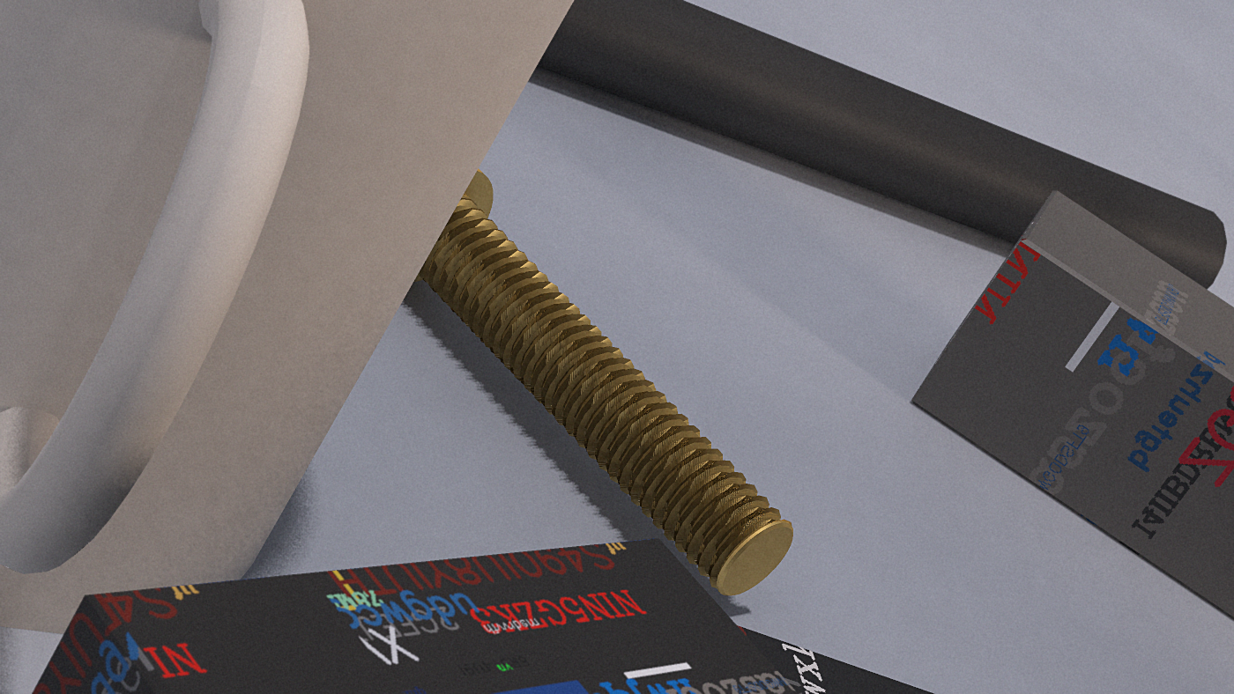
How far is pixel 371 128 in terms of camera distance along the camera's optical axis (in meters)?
0.294

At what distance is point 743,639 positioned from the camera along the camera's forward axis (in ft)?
0.890

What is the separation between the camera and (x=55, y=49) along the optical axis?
28.0 cm

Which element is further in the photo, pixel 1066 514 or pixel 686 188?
pixel 686 188

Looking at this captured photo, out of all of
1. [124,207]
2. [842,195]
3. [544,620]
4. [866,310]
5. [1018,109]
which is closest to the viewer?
[544,620]

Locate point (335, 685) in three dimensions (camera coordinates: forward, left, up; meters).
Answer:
(0.229, 0.025, -0.030)

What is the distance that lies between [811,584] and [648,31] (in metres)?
0.165

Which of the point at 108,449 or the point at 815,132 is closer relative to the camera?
the point at 108,449

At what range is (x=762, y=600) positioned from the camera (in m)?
0.421

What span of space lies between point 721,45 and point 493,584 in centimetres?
32.4

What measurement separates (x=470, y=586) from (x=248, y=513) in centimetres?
8.6

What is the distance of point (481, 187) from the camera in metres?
0.444

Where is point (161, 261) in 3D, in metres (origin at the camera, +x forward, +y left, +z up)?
(0.256, 0.045, 0.009)

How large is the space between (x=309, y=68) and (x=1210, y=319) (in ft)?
0.918

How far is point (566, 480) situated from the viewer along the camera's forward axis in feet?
1.380

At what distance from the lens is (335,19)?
0.282 meters

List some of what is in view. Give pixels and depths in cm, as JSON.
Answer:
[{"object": "bolt", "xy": [604, 400], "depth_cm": 41.4}]

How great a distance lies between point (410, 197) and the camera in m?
0.308
